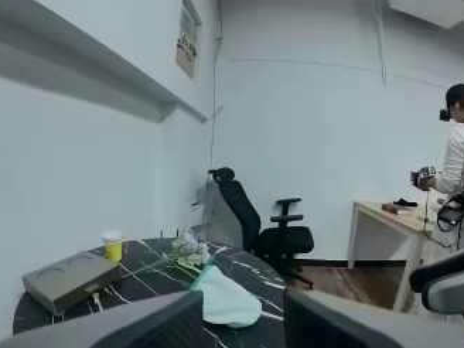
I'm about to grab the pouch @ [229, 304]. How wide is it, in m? 0.113
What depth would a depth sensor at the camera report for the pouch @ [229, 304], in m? 0.460
